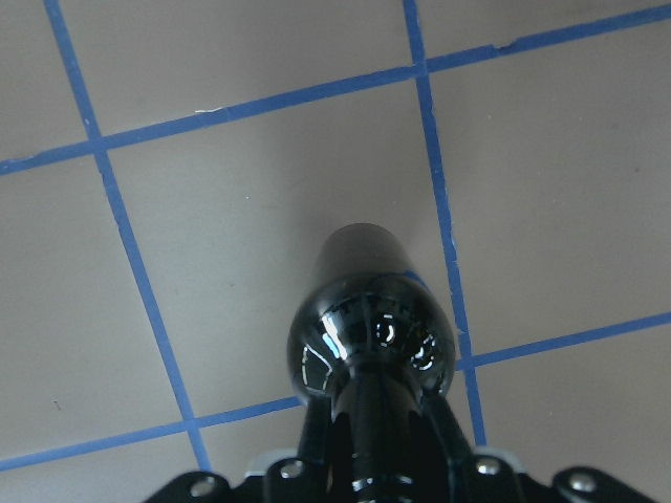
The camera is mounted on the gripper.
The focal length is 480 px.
<question>i need the depth for the surface at [327, 28]</question>
<answer>Roughly 34.0 centimetres</answer>
<question>what is distance of the surface at [519, 145] to the camera</question>
<answer>Roughly 36.5 centimetres</answer>
<question>Distance of the surface at [475, 269] from the lens?</question>
<answer>Roughly 38.8 centimetres</answer>
<question>Let me know the depth of the surface at [611, 112].</question>
<answer>Roughly 36.1 centimetres</answer>
<question>What is the direct line distance between the surface at [60, 230] and the surface at [327, 28]?</question>
<answer>Roughly 25.0 centimetres</answer>
<question>I'm checking: the surface at [360, 107] further than 78 centimetres from the camera? Yes or no?</question>
<answer>No</answer>
<question>The surface at [60, 230] is how far from the camera?</question>
<answer>Roughly 36.9 centimetres</answer>
<question>What's the range from the camera to the surface at [326, 92]?</question>
<answer>Roughly 35.1 centimetres</answer>
